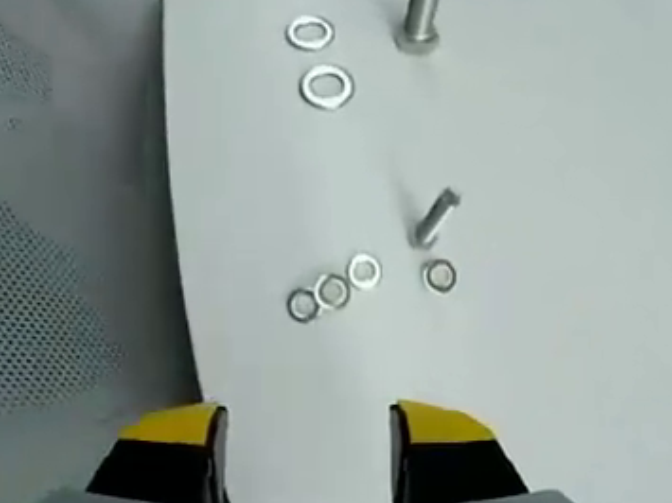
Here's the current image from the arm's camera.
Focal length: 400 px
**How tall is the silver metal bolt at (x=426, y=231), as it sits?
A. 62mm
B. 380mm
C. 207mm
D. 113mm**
A.

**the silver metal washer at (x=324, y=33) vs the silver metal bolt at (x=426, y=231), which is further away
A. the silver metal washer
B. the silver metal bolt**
A.

